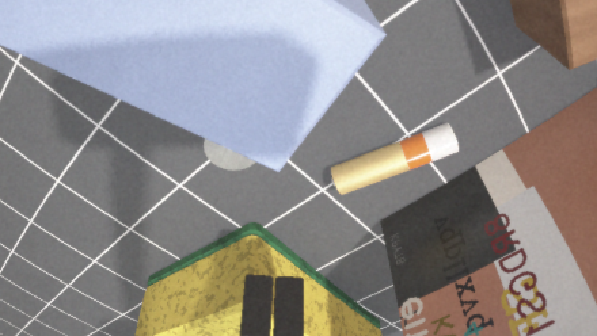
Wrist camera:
Prompt: Based on this photo, what's the distance between the battery at <393, 159> and the box at <559, 275>, in cm? Tell me briefly.
Response: Roughly 6.5 cm in a straight line.

Prompt: Based on this photo, what's the distance between the surface at <579, 174> and the block at <186, 30>, in cm? Tell me briefly.
Response: Roughly 12.3 cm in a straight line.

Prompt: Based on this photo, what's the distance between the sponge at <209, 318> and the surface at <44, 174>, in cm? Tell me briefly.
Response: Roughly 9.0 cm in a straight line.

Prompt: Based on this photo, what's the distance between the surface at <423, 148> and the surface at <137, 124>, in cm? Tell me briefly.
Response: Roughly 9.7 cm in a straight line.

Prompt: Based on this photo, what's the distance between the surface at <400, 210> and the surface at <370, 116>, in cm? Tell me briefly.
Response: Roughly 4.7 cm in a straight line.

Prompt: Estimate depth: the block at <186, 30>. I need it in cm. Answer in a sentence.
Response: It's about 7.5 cm away.

